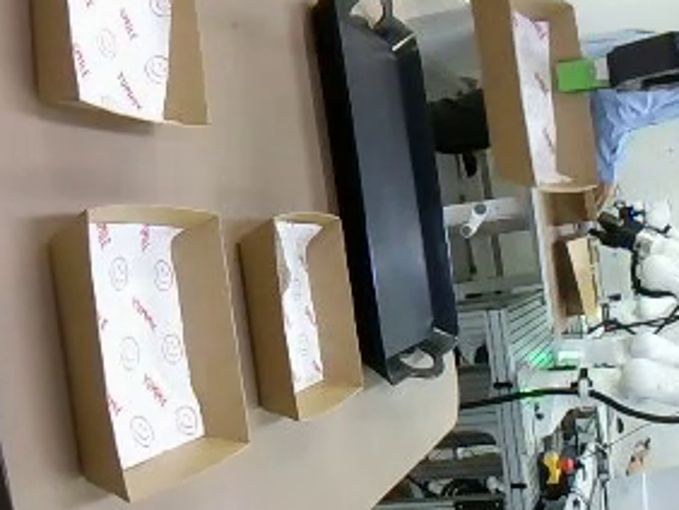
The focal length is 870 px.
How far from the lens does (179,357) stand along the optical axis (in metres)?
0.517

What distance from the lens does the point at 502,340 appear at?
2666 millimetres

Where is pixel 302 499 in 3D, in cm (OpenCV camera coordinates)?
(-3.0, 18.9, 66.0)

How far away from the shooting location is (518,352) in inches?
108.75

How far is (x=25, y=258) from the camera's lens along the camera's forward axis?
1.350 feet

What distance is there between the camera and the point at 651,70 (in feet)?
1.946

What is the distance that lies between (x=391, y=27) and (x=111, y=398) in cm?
67.6

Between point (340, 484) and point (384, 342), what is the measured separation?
0.139 metres

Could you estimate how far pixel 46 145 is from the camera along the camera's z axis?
17.32 inches

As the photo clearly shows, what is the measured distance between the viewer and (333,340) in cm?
73.5

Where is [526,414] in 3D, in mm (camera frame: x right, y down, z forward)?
(547, 465, 2488)

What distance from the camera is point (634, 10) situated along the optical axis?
4198 millimetres

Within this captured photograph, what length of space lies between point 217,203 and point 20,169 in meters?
0.209

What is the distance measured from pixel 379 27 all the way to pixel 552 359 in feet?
6.863

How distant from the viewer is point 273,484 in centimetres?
61.8

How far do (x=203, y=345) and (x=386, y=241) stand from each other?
39.0cm

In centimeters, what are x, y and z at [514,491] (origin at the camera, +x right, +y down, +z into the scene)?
(52.2, 70.4, 250.5)
